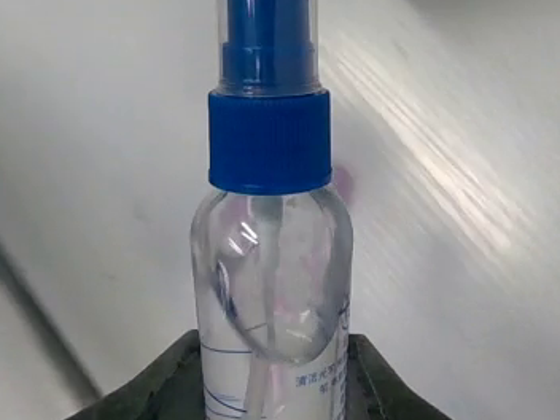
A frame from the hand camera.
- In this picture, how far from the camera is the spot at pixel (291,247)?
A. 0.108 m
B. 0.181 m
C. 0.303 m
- A
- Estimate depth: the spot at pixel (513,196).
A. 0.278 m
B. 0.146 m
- A
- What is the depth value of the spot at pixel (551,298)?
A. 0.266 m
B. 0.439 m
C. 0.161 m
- A
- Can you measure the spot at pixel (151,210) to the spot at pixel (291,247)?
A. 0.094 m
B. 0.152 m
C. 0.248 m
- C
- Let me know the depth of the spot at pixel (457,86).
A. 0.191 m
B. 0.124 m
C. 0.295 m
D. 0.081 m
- C
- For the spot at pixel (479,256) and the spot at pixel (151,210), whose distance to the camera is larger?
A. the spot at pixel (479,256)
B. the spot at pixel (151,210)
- B
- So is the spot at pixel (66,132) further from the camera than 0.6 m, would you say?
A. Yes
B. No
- B
